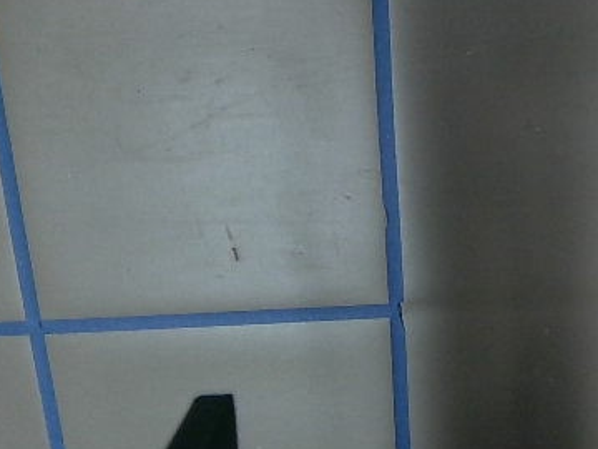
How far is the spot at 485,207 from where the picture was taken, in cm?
47.9 centimeters
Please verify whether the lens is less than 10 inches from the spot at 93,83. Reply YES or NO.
NO
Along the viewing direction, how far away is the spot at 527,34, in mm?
442 millimeters
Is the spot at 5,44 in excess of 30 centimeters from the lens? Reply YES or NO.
YES
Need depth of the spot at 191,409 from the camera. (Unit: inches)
5.3 inches
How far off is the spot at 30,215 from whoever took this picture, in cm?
52.2 centimeters
